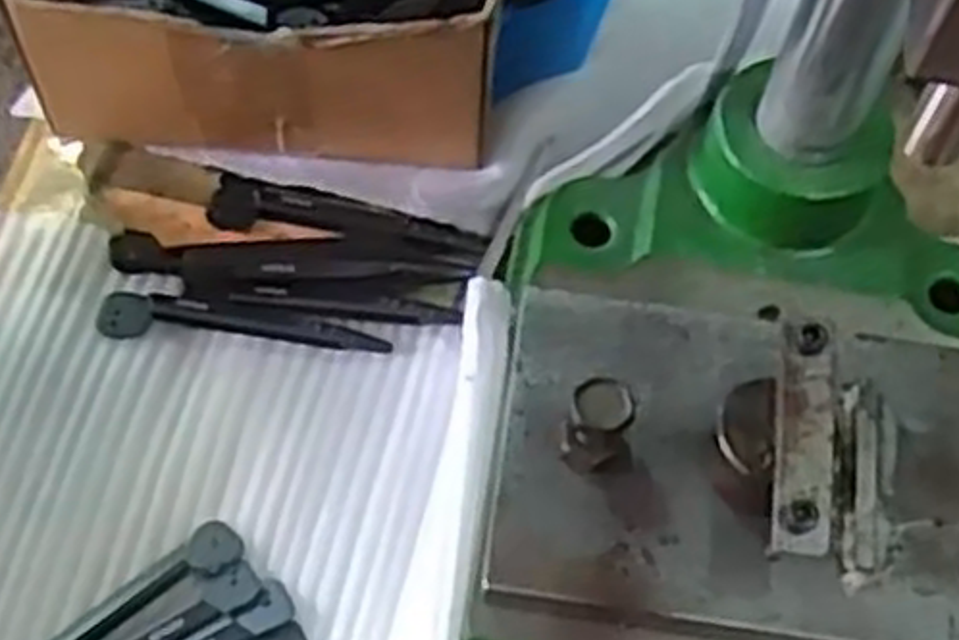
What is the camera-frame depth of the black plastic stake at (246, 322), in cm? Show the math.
Edge pixels: (95, 326), (388, 341)
Physical size across the line of sight ≈ 9.9 cm
Size in the image = √((388 − 95)² + (341 − 326)²) = 293 px
Focal length ≈ 1340 px
Depth = focal length × physical size / size in the image = 1340 × 9.9 / 293 = 45.3 cm
